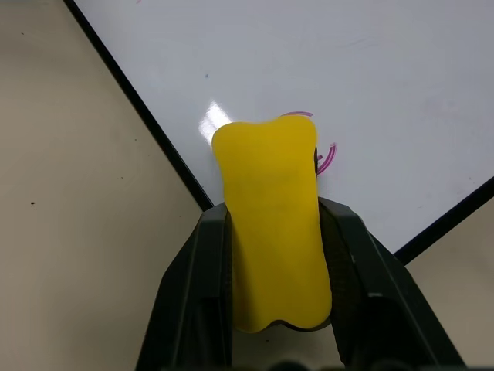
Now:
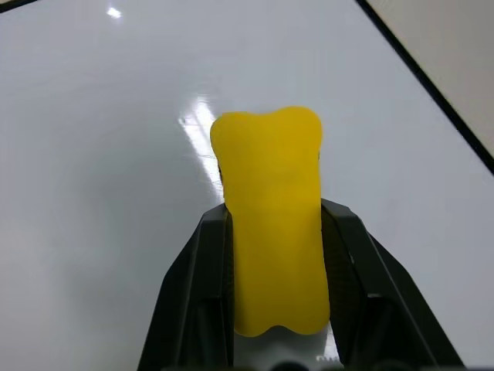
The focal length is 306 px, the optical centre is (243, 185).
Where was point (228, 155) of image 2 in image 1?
moved
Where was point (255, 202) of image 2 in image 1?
moved
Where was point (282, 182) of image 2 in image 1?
moved
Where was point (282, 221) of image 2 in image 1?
moved
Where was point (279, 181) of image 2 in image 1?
moved
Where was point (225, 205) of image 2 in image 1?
on the gripper
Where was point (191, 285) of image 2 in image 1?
on the gripper
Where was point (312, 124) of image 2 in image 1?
moved
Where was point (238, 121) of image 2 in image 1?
moved
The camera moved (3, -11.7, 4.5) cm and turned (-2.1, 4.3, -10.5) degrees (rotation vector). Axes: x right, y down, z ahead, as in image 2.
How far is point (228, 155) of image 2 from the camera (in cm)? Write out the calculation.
Same point in image 1: it moved, so can't triangulate
Estimated depth ≈ 9.4 cm
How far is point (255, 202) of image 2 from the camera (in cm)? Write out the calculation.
Same point in image 1: it moved, so can't triangulate
Estimated depth ≈ 8.9 cm
